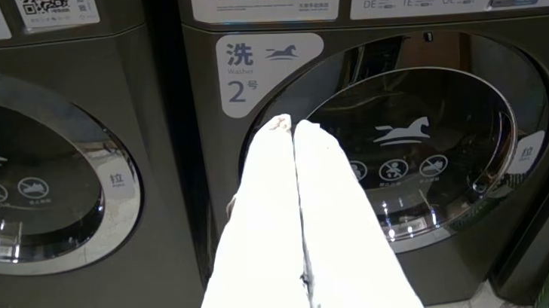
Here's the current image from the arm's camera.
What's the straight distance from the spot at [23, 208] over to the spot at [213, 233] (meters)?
0.403m.

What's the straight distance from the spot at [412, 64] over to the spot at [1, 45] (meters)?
0.590m.

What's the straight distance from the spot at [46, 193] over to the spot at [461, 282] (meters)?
0.997m.

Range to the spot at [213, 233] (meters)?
1.123m.

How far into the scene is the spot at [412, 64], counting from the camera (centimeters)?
76.0cm.

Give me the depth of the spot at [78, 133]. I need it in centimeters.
81.2cm.

